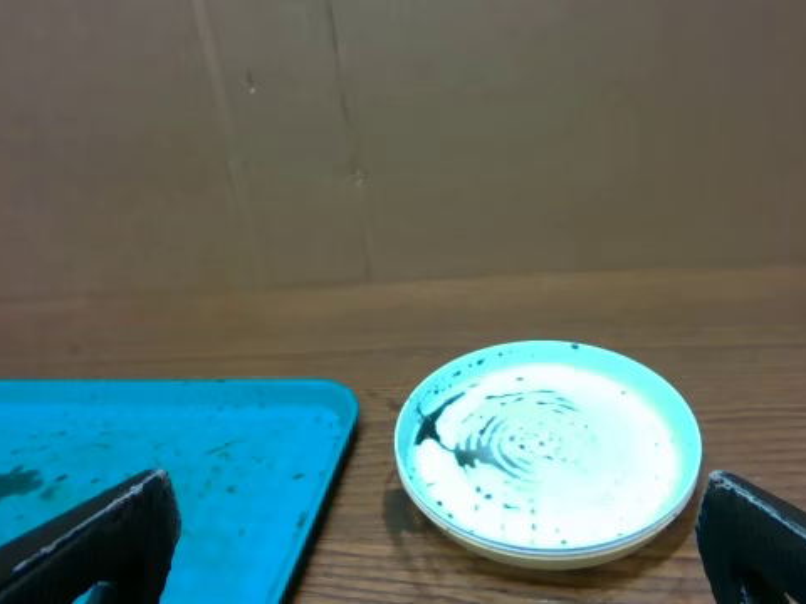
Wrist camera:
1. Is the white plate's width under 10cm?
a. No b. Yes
a
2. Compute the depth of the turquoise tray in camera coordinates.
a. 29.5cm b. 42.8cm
b
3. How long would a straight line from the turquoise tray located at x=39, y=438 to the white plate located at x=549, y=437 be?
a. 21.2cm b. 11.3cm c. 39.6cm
c
